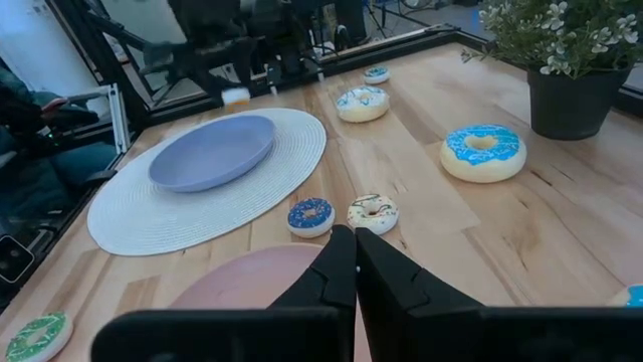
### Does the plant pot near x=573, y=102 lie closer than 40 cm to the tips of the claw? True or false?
true

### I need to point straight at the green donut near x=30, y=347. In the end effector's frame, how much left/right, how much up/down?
25.5 cm left; 16.9 cm down

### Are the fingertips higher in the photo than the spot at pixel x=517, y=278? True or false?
true

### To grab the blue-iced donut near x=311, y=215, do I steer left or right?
left

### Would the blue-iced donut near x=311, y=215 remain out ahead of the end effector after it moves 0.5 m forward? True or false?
false

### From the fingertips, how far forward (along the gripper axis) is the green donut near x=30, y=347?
11.0 cm

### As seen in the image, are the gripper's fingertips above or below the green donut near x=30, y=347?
above

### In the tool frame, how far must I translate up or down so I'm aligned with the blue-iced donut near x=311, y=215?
8.9 cm down

